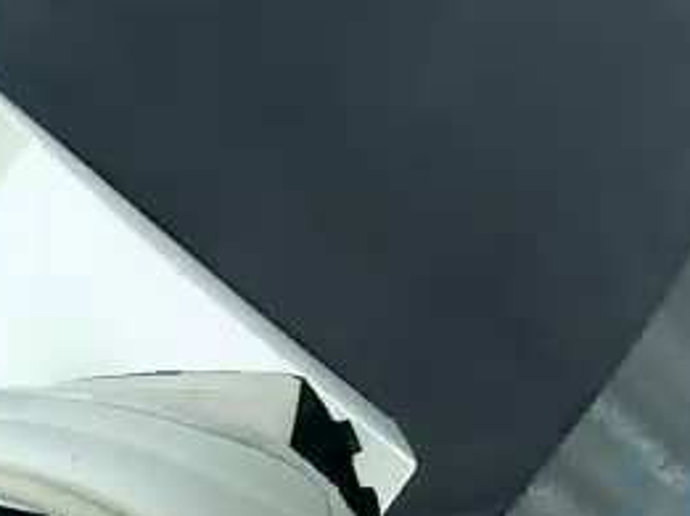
### For this image, determine the depth of the white shoebox at (48, 263). (in cm) Roughly is fine.
39 cm

### What's the depth to the surface at (651, 41), in cm? Roughly is fine.
43 cm

### How far does the white shoebox at (48, 263) sit from the surface at (62, 133), in cm? Roughly is fine.
11 cm

### checking depth order, the surface at (22, 488) or the surface at (500, 54) nearer the camera?
the surface at (22, 488)

### What's the as-the-crow-flies distance from the surface at (130, 244) to the surface at (675, 279), in cm? Roughly is fine.
43 cm

### Could you estimate how far the surface at (675, 279) is from the camera, in cm? Roughly is fine.
40 cm

### how far away is the surface at (130, 244) from the camera in this shot
(in cm) Roughly is fine.
40 cm

